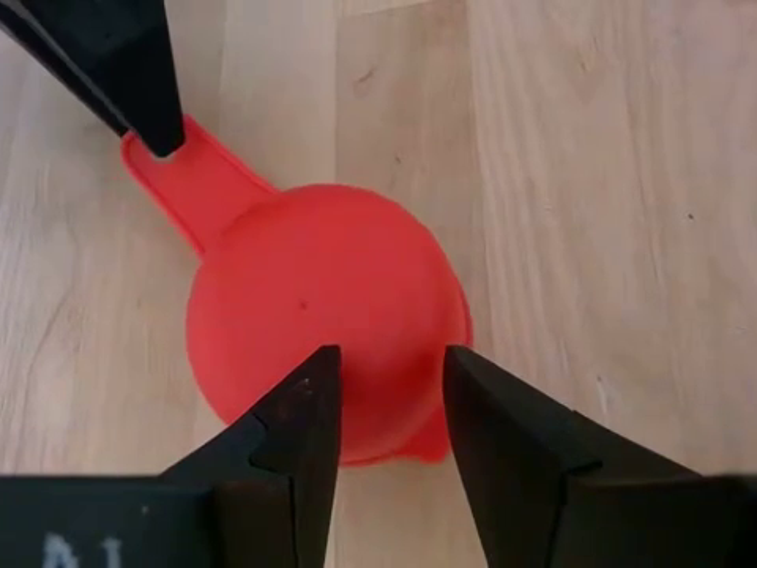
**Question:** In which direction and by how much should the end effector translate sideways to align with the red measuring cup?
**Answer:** Left by 0.6 inches.

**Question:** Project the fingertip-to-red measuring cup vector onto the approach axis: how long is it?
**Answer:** 0.5 inches.

